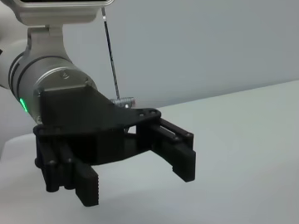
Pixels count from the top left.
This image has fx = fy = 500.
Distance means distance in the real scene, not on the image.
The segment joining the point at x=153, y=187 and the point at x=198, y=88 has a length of 360 millimetres.
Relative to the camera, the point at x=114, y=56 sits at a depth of 858 millimetres.
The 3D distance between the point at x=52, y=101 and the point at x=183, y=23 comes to 509 millimetres.
